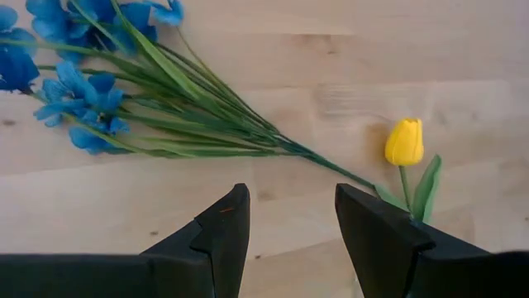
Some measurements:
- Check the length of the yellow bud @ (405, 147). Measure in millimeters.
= 43
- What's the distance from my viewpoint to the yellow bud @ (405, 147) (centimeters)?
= 24.0
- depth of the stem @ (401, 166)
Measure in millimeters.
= 270
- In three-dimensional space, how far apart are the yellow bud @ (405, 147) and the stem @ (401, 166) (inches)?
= 1.4
